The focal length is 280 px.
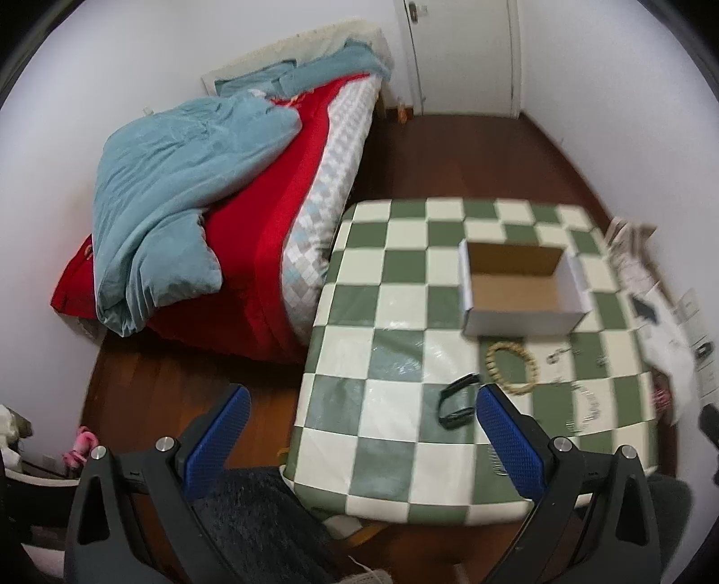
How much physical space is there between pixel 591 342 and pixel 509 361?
151mm

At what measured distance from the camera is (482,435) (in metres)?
0.289

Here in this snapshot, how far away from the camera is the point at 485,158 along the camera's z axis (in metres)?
1.332

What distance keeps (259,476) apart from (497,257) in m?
0.461

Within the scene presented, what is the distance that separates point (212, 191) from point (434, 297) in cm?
54.5

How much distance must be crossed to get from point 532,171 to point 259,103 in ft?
4.657

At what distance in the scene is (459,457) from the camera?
28.1 centimetres

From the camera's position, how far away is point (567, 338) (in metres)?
0.324

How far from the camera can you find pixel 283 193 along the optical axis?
57.1 cm

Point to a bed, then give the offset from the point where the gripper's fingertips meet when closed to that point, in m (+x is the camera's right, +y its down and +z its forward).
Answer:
(215,188), offset (-0.347, -0.309, 0.416)

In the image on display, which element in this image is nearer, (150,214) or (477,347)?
(477,347)

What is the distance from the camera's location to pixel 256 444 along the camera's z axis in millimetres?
744

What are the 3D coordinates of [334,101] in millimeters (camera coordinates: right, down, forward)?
(-124, -921, 1002)

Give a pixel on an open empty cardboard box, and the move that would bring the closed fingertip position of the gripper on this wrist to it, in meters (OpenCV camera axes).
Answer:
[521, 288], offset (0.252, -0.061, 0.253)

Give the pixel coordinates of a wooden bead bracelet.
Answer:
[512, 365]

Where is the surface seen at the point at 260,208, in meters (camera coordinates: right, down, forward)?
(-0.223, -0.211, 0.550)

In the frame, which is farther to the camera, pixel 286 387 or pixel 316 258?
pixel 286 387

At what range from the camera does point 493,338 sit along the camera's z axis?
35.4 centimetres

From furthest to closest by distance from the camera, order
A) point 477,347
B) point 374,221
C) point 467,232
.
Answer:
point 374,221, point 467,232, point 477,347

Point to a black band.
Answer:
(456, 402)

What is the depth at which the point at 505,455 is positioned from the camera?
7.7cm
